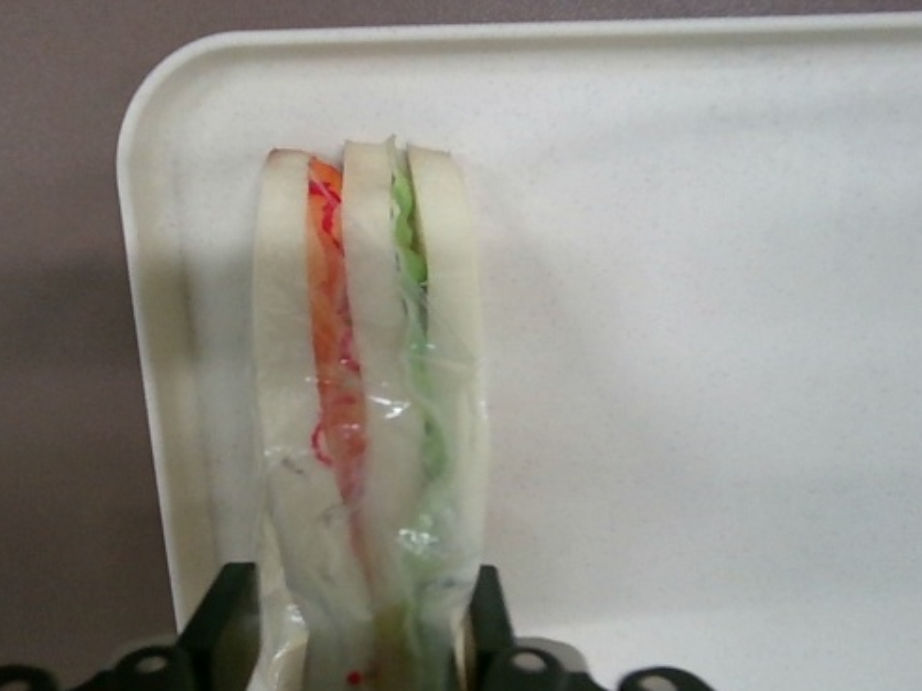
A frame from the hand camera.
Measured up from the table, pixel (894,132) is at 0.000 m.
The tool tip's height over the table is 0.057 m.
